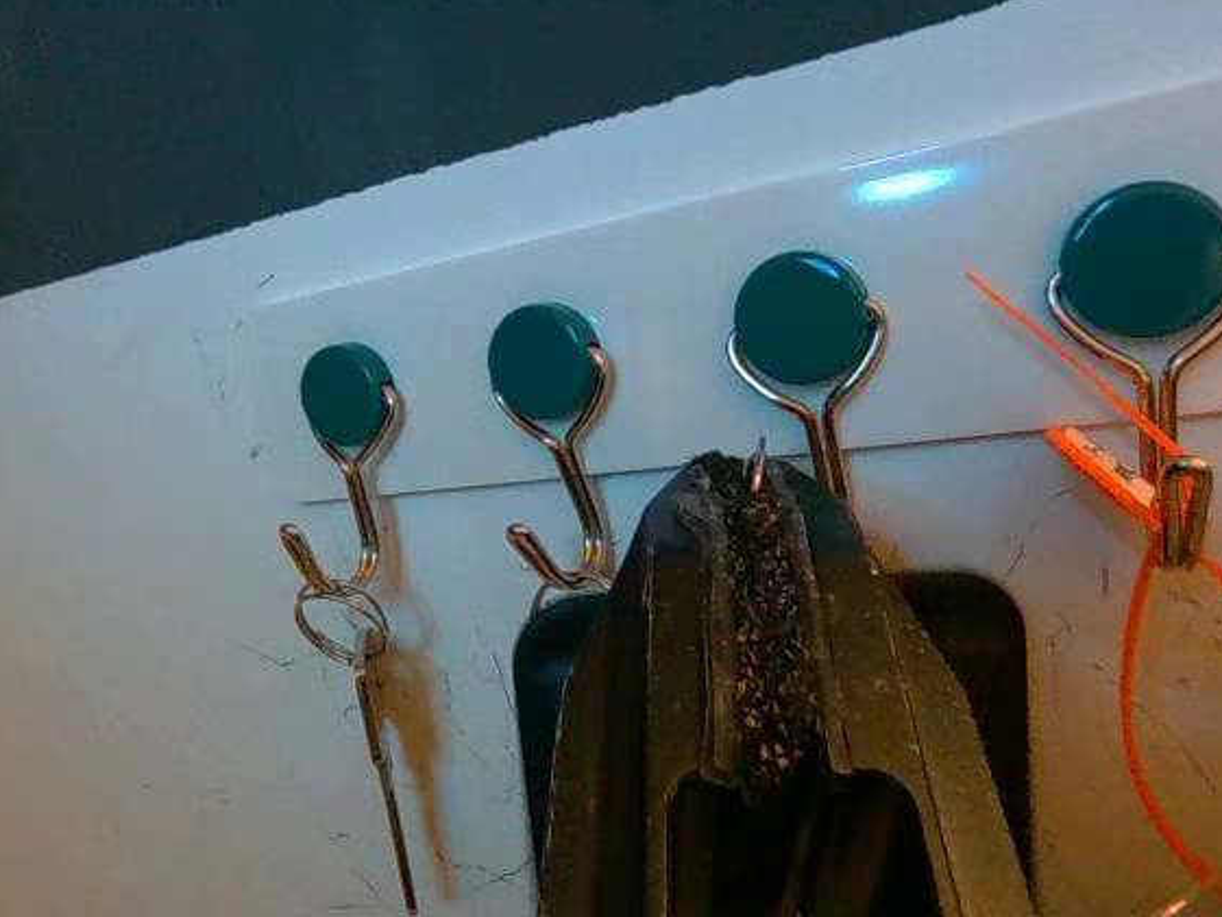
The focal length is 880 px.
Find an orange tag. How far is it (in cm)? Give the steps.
Pixel: (1133, 493)
Opposite edges: (1054, 430), (1157, 513)
Span in the image = √((1157 − 1054)² + (513 − 430)²) = 132 px
Real span ≈ 1.5 cm
Distance from the camera = focal length × real span ÷ span in the image = 880 × 1.5 ÷ 132 = 10.0 cm
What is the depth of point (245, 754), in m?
0.20
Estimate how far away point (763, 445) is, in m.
0.13
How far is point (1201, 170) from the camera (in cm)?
10.0
